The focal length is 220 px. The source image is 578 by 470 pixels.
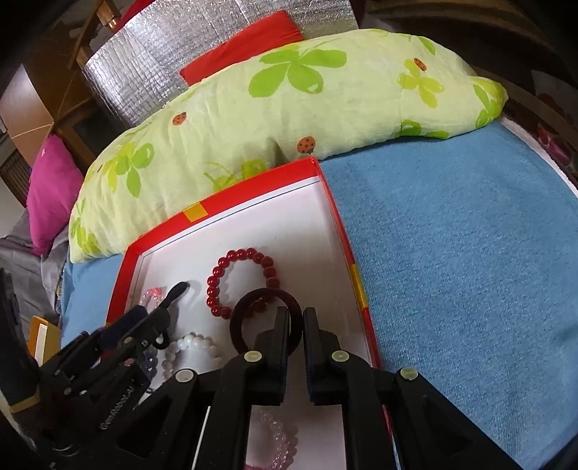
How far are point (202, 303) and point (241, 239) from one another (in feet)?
0.221

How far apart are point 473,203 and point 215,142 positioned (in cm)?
24.7

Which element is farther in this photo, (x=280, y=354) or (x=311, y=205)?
(x=311, y=205)

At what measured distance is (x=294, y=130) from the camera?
182 millimetres

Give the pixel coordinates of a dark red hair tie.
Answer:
(246, 306)

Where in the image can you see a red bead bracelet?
[216, 274]

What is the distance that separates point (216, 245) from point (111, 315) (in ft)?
0.534

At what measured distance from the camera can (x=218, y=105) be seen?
17.7cm

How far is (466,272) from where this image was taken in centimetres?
11.9

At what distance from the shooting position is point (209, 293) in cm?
16.7

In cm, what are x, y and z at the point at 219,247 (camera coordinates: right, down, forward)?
(-7.0, -0.7, 20.2)

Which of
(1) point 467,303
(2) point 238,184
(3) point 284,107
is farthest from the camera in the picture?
(2) point 238,184

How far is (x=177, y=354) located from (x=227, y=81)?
0.893 ft

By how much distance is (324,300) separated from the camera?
14.2cm

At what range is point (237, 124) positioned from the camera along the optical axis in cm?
18.1

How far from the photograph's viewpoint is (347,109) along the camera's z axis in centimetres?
17.1

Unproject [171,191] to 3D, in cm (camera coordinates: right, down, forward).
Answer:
(-14.3, -7.5, 22.6)

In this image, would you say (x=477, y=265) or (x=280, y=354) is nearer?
(x=280, y=354)

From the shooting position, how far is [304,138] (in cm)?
18.7
